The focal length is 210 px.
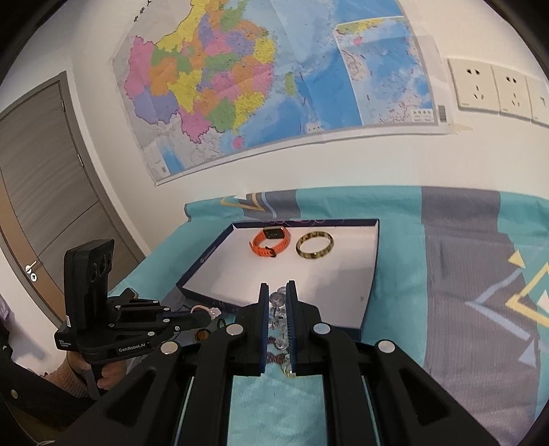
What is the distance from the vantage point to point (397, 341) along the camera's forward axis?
0.169 m

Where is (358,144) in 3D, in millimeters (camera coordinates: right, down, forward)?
(146, -162, 324)

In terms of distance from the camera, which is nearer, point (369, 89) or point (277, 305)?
point (277, 305)

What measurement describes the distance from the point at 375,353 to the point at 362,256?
0.239m

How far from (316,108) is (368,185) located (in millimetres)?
171

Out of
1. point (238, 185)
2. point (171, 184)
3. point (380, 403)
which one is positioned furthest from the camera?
point (171, 184)

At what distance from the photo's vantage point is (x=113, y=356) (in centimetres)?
11.5

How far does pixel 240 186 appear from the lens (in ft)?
1.734

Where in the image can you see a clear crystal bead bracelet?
[277, 304]

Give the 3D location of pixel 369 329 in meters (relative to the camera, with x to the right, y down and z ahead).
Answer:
(0.100, 0.099, 0.194)

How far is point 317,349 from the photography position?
0.230ft

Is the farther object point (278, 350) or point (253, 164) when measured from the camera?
point (253, 164)

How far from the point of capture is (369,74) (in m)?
0.233

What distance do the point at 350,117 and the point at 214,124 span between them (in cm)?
31.4

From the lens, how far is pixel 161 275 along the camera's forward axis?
427 mm

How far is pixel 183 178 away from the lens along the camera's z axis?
630 mm

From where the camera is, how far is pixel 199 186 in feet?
2.017

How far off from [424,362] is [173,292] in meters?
0.408
